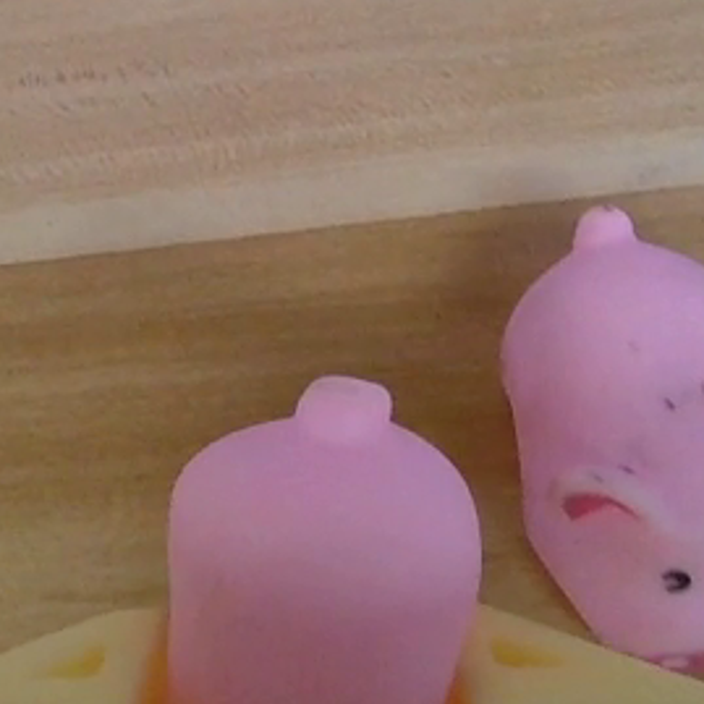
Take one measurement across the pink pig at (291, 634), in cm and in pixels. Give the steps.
Actual size ≈ 2.3 cm
Edges: (164, 620), (458, 654)
Size in the image = √((458 − 164)² + (654 − 620)²) = 296 px
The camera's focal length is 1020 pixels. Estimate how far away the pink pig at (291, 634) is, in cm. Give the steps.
Depth = focal length × actual size / size in the image = 1020 × 2.3 / 296 = 7.9 cm
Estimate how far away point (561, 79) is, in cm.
16.0
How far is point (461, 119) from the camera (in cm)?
15.8
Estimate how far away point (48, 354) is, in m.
0.141
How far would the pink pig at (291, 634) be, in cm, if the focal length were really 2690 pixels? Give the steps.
Depth = focal length × actual size / size in the image = 2690 × 2.3 / 296 = 20.9 cm
